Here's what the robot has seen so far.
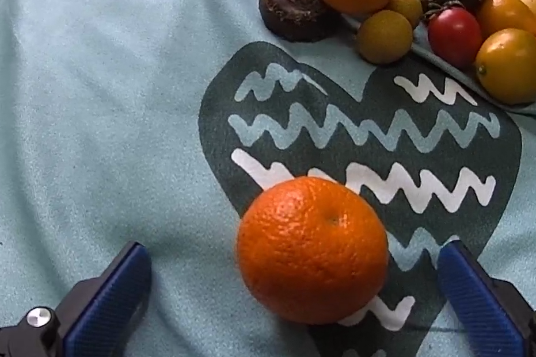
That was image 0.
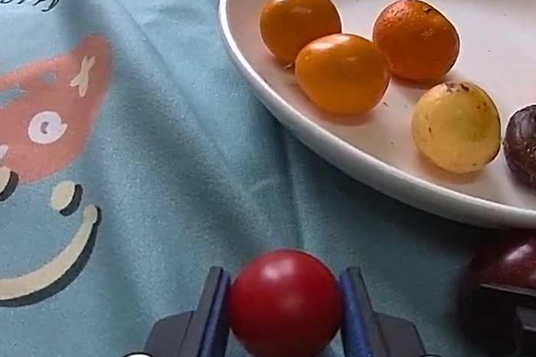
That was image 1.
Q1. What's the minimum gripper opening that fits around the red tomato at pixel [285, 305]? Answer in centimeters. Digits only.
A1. 2.9

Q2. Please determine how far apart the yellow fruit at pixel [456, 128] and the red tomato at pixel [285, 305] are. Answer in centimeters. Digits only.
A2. 9.8

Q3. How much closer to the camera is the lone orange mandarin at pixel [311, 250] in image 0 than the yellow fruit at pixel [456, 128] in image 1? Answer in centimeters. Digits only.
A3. 7.9

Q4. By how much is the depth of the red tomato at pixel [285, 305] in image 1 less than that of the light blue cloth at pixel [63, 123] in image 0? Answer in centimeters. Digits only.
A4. 2.8

